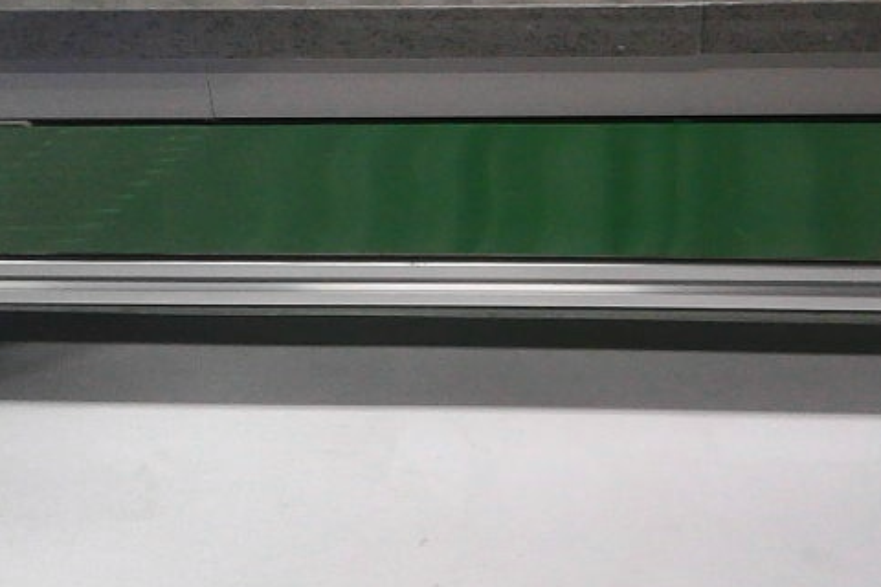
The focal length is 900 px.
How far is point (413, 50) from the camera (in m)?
0.669
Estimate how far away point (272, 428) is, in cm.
36.9
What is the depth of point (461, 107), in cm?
69.8
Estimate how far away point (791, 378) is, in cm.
39.4
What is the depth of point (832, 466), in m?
0.342
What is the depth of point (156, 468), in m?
0.346
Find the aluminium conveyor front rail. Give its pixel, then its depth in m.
(268, 287), 0.369 m
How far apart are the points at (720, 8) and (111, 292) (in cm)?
43.8
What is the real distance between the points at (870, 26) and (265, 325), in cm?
45.7
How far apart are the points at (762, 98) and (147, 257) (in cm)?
46.0
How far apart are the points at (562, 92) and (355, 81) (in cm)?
15.9
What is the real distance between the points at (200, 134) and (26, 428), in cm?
17.5
